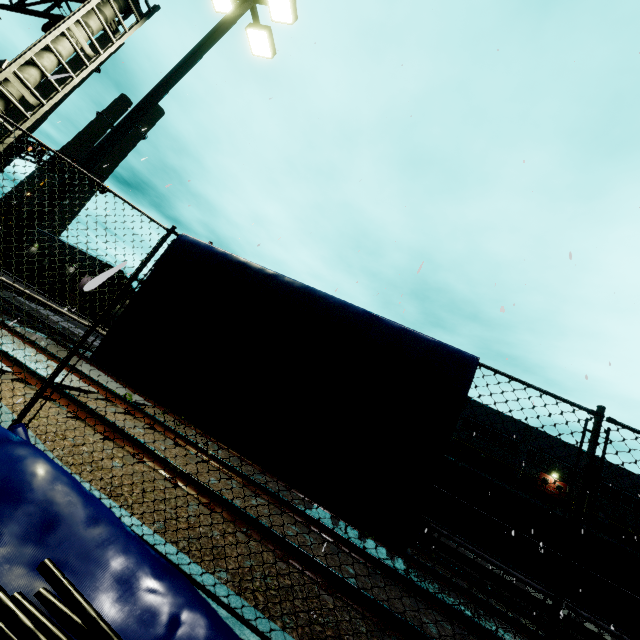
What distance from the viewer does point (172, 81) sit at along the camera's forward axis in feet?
22.6

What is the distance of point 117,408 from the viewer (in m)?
7.26

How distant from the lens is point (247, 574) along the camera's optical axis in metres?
3.57

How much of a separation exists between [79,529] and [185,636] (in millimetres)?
1102

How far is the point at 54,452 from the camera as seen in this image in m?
4.09

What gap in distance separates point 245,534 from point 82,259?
57.6 m

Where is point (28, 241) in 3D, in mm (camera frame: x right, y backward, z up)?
(-46429, -50969, 12503)

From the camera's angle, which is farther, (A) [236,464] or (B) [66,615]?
(A) [236,464]

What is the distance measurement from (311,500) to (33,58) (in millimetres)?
11694

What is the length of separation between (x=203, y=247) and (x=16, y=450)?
2730 millimetres

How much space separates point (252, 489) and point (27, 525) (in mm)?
4568

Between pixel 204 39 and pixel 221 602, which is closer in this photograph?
pixel 221 602

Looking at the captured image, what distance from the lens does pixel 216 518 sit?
4.34 m

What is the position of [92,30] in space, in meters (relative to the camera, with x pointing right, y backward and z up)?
(-5.41, -7.61, 6.88)

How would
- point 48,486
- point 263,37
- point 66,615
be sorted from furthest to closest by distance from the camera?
point 263,37, point 48,486, point 66,615

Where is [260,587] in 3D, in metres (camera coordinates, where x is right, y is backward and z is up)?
(-0.65, -3.47, -2.90)

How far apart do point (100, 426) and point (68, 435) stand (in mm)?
635

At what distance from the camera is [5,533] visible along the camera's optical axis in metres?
2.23

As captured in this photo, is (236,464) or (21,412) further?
(236,464)

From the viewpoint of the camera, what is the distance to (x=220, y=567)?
3.48 m

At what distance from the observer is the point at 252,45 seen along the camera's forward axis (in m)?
8.81

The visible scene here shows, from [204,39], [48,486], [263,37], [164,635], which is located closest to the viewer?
[164,635]

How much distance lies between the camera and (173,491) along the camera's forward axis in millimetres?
4473
